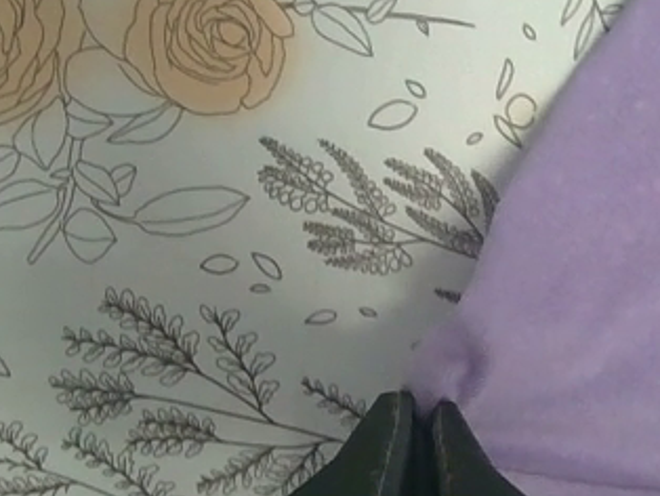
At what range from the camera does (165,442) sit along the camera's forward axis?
165mm

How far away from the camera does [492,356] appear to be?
0.490 ft

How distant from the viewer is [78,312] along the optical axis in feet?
0.52

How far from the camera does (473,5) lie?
14.6cm

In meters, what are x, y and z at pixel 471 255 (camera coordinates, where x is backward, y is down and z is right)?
(-0.157, 0.001, 0.027)

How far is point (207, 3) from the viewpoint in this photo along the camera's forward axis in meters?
0.15

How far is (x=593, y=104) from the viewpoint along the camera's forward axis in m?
0.15

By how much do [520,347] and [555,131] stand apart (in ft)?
0.13

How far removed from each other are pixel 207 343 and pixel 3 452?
0.150 ft

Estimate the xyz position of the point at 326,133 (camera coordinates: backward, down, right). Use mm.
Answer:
(-151, -20, 0)

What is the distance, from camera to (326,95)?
0.15 m

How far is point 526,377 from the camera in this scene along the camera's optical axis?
0.15m

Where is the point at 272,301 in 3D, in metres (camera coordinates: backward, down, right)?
(-0.158, 0.010, -0.011)

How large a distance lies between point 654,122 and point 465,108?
0.114 ft

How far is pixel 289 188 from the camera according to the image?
0.503 feet

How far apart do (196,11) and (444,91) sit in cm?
4.5

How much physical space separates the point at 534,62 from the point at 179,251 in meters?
0.07
